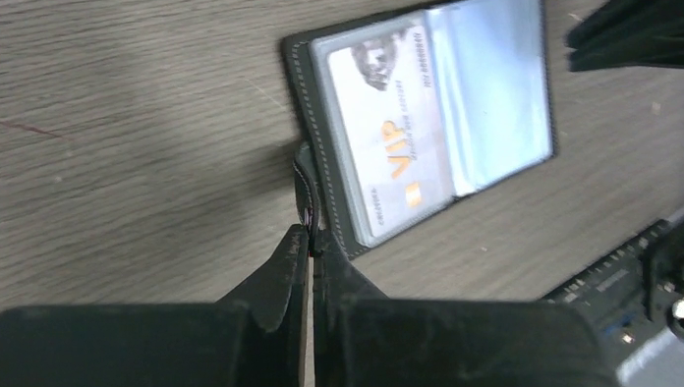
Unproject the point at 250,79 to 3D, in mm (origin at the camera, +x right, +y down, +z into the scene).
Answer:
(-37, -45, 165)

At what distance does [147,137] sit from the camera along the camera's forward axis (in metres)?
0.15

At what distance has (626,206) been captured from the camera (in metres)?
0.34

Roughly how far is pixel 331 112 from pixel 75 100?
0.312 ft

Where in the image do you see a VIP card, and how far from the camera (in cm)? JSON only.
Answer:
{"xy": [385, 133], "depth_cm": 19.3}

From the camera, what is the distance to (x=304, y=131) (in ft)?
0.59

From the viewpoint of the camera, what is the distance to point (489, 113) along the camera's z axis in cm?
22.7

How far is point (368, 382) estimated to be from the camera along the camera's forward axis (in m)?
0.03

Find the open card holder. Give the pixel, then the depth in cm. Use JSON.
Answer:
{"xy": [488, 74], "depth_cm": 22.1}

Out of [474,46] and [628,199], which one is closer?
[474,46]

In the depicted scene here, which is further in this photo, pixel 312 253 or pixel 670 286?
pixel 670 286

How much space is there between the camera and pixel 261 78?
167 mm

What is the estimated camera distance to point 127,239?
0.15 m

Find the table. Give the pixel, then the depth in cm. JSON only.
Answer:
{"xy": [95, 93], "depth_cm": 13.8}

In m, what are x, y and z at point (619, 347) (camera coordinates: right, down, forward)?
(0.229, 0.127, 0.366)

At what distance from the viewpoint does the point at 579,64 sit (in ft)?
0.67

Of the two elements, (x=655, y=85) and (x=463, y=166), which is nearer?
(x=463, y=166)

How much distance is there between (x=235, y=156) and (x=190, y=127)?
0.069 ft

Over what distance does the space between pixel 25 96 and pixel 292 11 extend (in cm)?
10.0

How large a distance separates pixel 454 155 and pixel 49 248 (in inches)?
7.10
